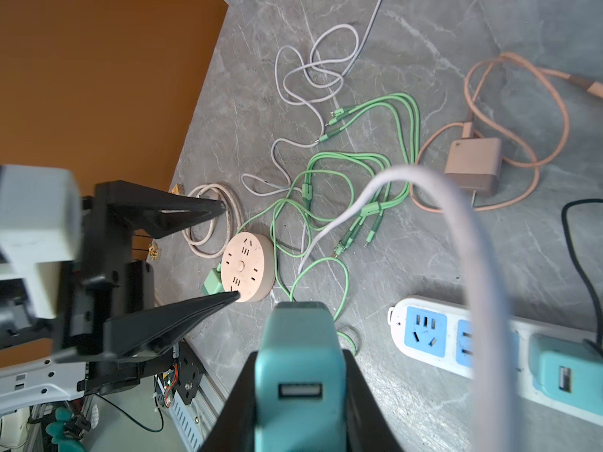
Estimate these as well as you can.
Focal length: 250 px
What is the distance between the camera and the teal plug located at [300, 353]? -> The camera is separated from the teal plug located at [300, 353] by 73 mm.
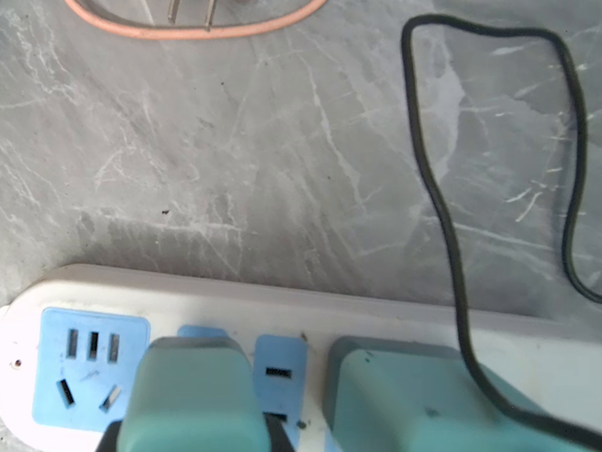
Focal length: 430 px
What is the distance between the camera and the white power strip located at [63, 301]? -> The camera is separated from the white power strip located at [63, 301] by 119 mm.
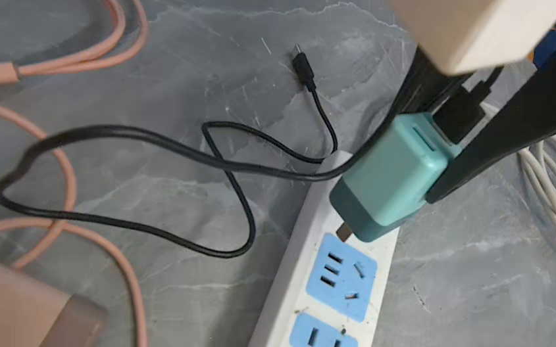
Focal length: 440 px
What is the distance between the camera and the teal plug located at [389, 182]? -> The camera is separated from the teal plug located at [389, 182] by 163 mm.
